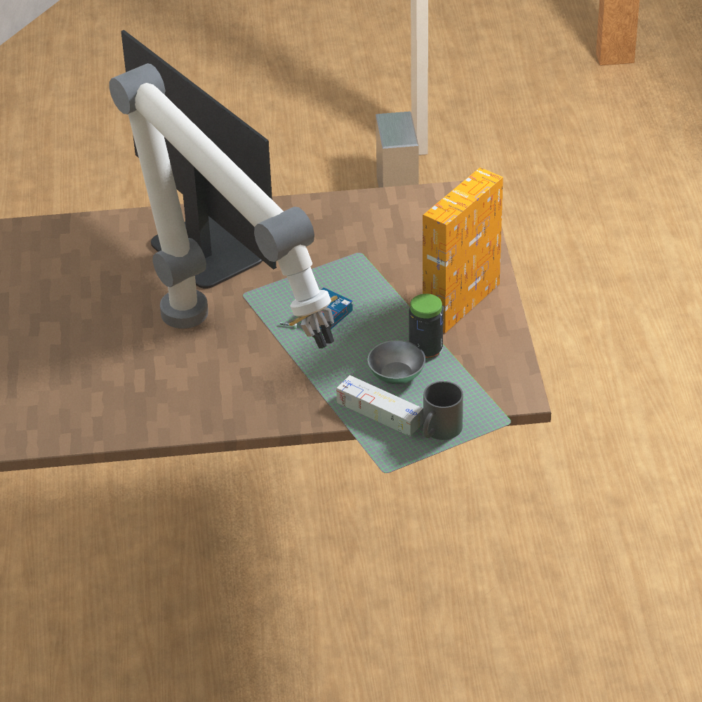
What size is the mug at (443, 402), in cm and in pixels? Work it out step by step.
Actual size ≈ 11.4 cm
Edge pixels: (443, 381), (443, 439)
Size in the image = 439 - 381 = 58 px
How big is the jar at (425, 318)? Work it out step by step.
Actual size ≈ 13.4 cm
Edge pixels: (425, 293), (425, 358)
Size in the image = 358 - 293 = 65 px
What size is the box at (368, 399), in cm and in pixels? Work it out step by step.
Actual size ≈ 18.4 cm
Edge pixels: (338, 386), (421, 424)
Size in the image = sqrt((421 - 338)^2 + (424 - 386)^2) = 91 px
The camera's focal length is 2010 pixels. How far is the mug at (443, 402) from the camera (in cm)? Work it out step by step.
Distance = focal length * actual size / size in the image = 2010 * 11.4 / 58 = 395.1 cm
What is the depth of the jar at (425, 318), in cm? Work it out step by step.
Distance = focal length * actual size / size in the image = 2010 * 13.4 / 65 = 414.4 cm
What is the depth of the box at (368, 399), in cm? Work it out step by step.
Distance = focal length * actual size / size in the image = 2010 * 18.4 / 91 = 406.4 cm
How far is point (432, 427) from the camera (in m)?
3.901
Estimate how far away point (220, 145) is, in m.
4.096
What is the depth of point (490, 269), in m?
4.202
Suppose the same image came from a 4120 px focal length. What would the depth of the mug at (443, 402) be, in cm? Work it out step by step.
Distance = focal length * actual size / size in the image = 4120 * 11.4 / 58 = 809.8 cm
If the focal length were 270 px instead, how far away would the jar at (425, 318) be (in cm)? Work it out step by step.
Distance = focal length * actual size / size in the image = 270 * 13.4 / 65 = 55.7 cm
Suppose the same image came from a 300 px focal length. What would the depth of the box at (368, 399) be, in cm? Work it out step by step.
Distance = focal length * actual size / size in the image = 300 * 18.4 / 91 = 60.7 cm
